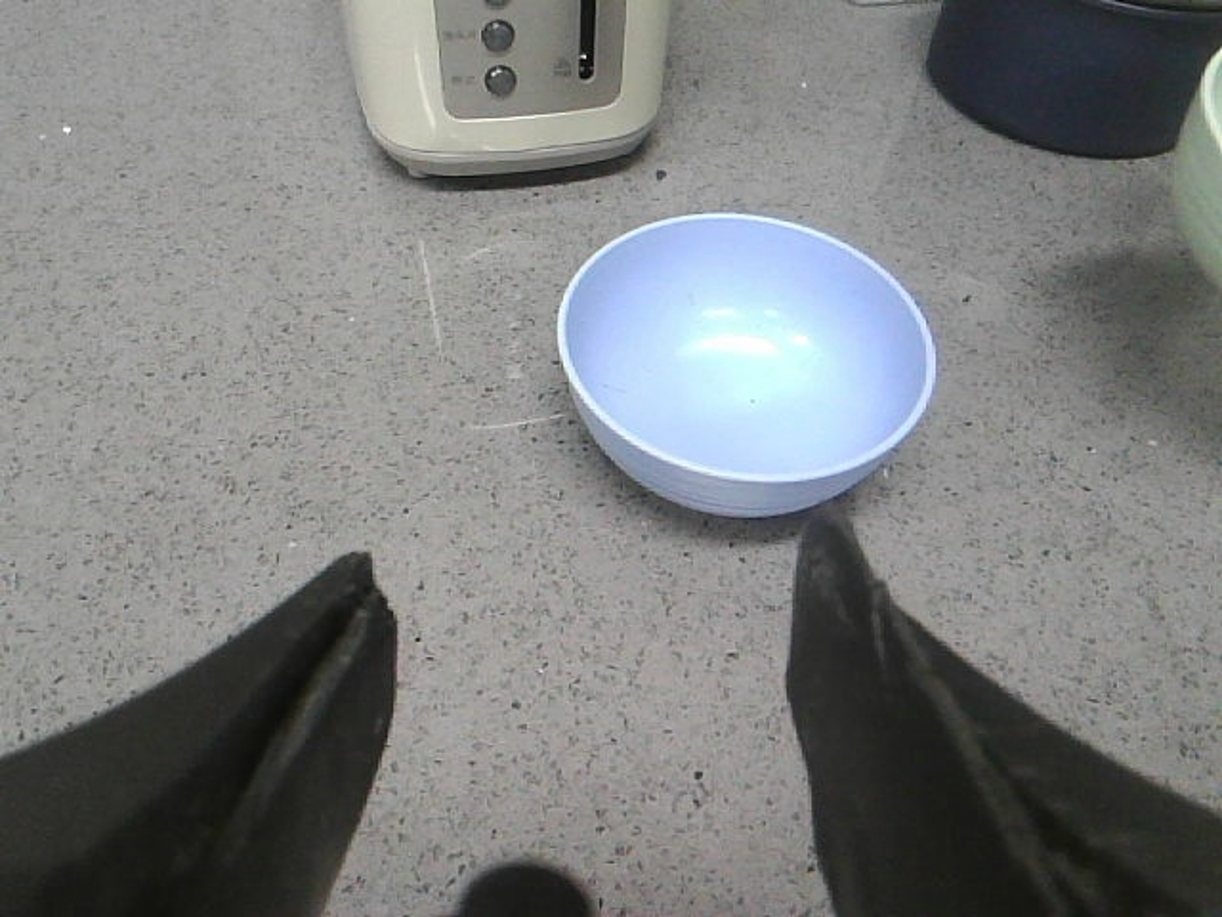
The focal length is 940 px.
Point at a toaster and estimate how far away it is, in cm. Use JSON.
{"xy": [472, 86], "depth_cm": 42.2}
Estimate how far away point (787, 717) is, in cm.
30.0
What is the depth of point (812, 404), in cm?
37.2
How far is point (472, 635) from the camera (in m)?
0.314
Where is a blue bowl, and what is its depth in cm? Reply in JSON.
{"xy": [749, 362], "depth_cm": 38.8}
